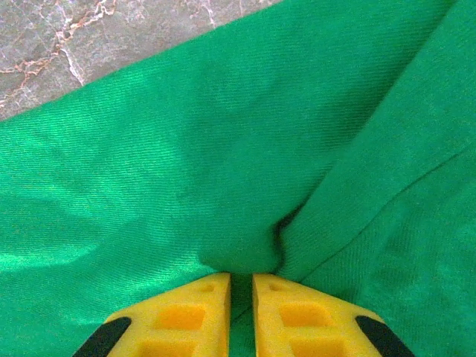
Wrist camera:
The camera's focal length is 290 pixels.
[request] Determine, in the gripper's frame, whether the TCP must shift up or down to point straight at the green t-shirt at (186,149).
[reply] It's up.
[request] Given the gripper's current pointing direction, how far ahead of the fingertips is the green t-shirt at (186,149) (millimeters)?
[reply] 14 millimeters from the fingertips.
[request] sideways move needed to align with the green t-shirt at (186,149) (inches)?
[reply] Approximately 0.7 inches to the left.
